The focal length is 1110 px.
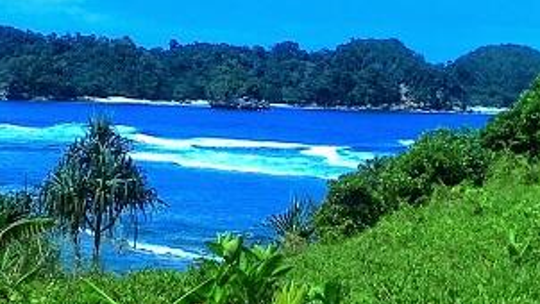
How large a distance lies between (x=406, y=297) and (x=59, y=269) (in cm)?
1081

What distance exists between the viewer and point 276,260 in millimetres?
8454

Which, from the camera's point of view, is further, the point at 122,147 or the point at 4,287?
the point at 122,147

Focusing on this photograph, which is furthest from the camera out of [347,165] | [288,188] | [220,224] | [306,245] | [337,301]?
[347,165]

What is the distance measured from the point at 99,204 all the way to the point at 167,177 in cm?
3746

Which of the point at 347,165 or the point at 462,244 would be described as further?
the point at 347,165

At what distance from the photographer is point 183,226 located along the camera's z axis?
152 ft

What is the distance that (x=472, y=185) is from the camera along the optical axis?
19.7 metres

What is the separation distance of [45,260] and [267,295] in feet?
27.0

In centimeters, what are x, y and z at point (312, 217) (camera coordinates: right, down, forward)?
(86, 134, 2292)

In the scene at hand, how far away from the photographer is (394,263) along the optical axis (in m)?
11.2

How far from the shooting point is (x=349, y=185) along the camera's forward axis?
20.9 metres

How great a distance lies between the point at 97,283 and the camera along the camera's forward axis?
11.5 metres

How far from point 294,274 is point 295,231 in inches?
432

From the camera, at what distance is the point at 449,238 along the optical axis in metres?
12.4

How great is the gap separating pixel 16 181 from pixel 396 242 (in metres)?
46.5

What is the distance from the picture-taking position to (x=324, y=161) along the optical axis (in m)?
74.6

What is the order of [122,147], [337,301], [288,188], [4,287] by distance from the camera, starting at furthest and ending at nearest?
1. [288,188]
2. [122,147]
3. [4,287]
4. [337,301]

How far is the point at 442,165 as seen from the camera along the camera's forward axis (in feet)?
66.8

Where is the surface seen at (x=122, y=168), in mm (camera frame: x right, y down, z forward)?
(-3415, 395, 25485)

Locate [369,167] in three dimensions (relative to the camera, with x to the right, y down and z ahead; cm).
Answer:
(195, 30, 2208)

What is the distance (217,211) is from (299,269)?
38.0 metres

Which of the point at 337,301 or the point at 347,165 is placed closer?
the point at 337,301
